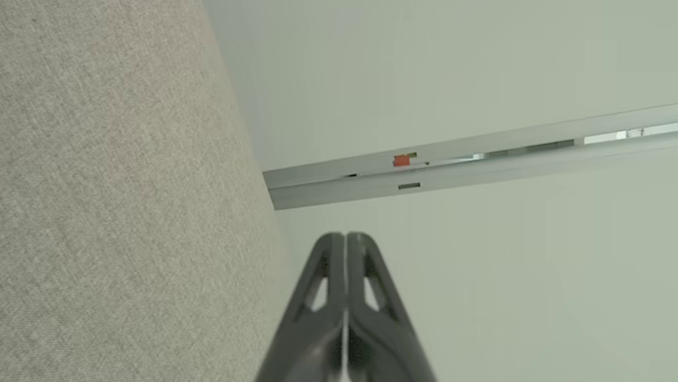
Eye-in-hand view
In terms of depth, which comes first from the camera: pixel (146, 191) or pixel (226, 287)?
Pixel (146, 191).

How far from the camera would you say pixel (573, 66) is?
Around 67.7 centimeters.

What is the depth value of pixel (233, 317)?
Around 31.6 centimeters.

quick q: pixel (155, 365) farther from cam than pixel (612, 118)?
No.

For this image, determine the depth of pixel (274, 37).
Around 69.9 centimeters.

